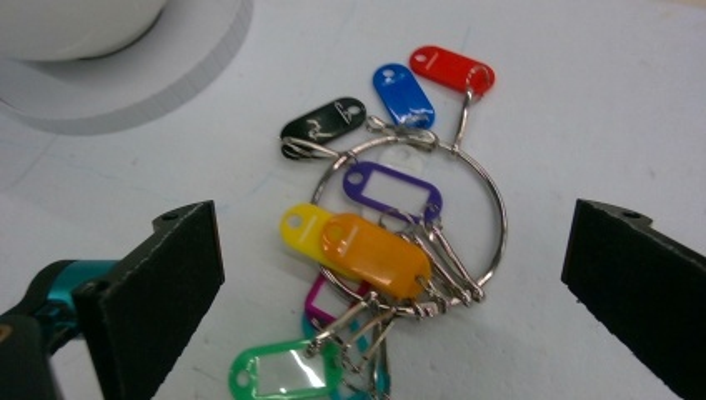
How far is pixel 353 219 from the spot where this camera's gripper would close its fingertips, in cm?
4.1

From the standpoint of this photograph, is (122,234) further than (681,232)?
Yes

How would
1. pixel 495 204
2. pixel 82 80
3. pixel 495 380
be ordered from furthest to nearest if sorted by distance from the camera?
pixel 82 80 > pixel 495 204 > pixel 495 380

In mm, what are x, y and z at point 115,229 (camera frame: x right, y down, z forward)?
(-118, 15, 178)

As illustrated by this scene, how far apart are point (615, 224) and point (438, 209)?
8.7 cm

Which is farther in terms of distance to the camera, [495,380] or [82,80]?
[82,80]

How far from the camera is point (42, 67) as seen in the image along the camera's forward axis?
206mm

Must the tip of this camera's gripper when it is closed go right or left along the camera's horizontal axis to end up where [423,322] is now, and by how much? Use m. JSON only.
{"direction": "right", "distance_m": 0.021}

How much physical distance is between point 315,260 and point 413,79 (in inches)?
4.26

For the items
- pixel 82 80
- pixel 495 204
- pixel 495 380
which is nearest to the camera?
pixel 495 380

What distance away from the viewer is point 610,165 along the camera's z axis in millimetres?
169

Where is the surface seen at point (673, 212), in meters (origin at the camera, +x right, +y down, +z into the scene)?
(0.141, 0.006, 0.158)

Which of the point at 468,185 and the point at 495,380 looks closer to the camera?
the point at 495,380

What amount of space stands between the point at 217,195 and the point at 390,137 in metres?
0.09

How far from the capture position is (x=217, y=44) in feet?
0.67

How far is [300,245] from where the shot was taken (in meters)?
0.15

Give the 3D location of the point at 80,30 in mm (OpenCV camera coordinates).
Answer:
(-127, -78, 167)

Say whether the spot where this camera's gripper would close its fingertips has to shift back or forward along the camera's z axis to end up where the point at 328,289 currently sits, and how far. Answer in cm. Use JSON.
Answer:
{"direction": "forward", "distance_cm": 4.3}

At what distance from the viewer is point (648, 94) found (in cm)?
18.2

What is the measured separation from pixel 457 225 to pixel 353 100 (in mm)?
84

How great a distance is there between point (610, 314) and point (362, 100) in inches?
5.82

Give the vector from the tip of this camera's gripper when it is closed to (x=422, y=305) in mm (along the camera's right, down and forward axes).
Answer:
(19, 37, 35)

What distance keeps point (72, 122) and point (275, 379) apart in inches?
6.80

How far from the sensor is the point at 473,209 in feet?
0.55

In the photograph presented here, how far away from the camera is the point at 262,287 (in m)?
0.16

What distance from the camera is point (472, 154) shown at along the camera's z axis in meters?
0.18

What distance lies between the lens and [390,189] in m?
0.17
